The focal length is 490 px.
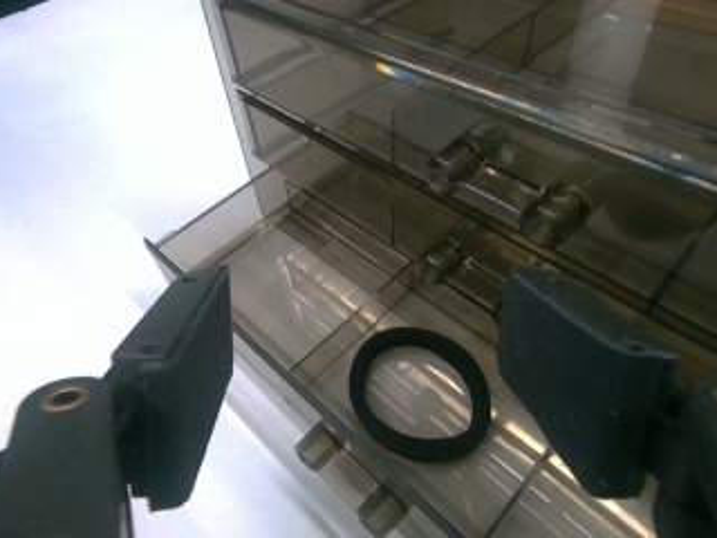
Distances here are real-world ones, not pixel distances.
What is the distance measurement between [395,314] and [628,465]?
4.66 inches

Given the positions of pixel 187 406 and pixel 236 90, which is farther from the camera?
pixel 236 90

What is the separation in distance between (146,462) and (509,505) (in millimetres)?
119

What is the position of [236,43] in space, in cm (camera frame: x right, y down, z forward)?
(-4.1, -7.5, 15.9)

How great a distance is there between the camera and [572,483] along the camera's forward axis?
5.92 inches

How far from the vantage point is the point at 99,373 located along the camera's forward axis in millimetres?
180

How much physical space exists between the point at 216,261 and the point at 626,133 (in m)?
0.160

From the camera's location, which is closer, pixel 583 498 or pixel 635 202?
pixel 635 202

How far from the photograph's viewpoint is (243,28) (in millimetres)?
152

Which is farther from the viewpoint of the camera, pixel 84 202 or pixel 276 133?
pixel 84 202

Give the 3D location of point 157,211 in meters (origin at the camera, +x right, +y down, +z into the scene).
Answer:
(-0.101, -0.029, 0.236)

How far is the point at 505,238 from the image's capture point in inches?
5.04

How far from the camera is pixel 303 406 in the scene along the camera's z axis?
14.8 centimetres

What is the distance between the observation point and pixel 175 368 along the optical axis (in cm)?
6.3

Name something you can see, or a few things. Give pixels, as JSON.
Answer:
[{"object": "black rubber ring", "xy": [361, 393]}]

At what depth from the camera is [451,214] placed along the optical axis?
5.38 inches

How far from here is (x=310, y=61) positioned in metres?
0.139

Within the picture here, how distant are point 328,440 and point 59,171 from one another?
0.226m
